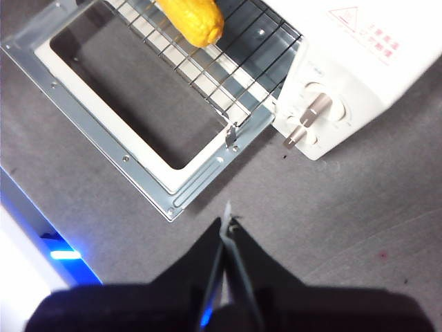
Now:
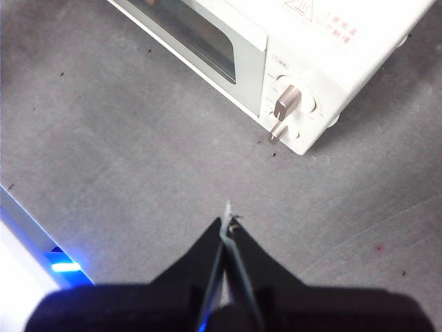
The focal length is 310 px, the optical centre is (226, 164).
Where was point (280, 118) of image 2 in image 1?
[306, 125]
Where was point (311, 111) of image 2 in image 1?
[339, 119]
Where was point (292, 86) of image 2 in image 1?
[324, 94]
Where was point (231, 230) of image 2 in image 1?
on the gripper
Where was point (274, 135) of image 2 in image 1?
[292, 140]
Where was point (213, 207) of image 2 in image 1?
[221, 205]
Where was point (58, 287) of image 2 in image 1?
[57, 277]
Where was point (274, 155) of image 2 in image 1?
[285, 157]
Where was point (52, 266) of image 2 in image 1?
[52, 253]
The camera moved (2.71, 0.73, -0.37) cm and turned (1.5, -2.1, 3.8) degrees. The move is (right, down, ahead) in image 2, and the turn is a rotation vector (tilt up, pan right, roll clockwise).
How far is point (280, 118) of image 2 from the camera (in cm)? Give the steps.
Match in image 1: (306, 125)
Lens distortion: small
Corrected for the turn = (306, 125) rotated by (-1.5, 2.1, -3.8) degrees = (315, 127)
Shift in x = 315 - 280 = 35 px
Pixels from centre = 315 - 226 = 89 px
Depth = (focal length × move right - pixels from centre × move ahead) / shift = (310 × 2.71 - 89 × (-0.37)) / 35 = (840.1 - (-32.93)) / 35 = 873.03 / 35 = 24.9 cm
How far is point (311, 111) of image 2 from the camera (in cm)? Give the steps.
Match in image 1: (339, 119)
Lens distortion: small
Corrected for the turn = (339, 119) rotated by (-1.5, 2.1, -3.8) degrees = (349, 119)
Shift in x = 349 - 311 = 38 px
Pixels from centre = 349 - 226 = 123 px
Depth = (focal length × move right - pixels from centre × move ahead) / shift = (310 × 2.71 - 123 × (-0.37)) / 38 = (840.1 - (-45.51)) / 38 = 885.61 / 38 = 23.3 cm
